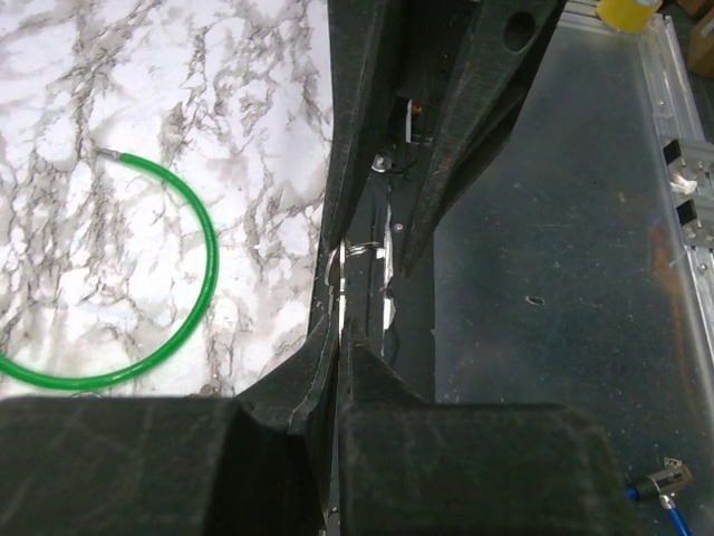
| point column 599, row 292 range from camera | 581 mm |
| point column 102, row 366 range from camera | 448 mm |
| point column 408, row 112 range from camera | 630 mm |
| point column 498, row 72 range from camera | 122 mm |
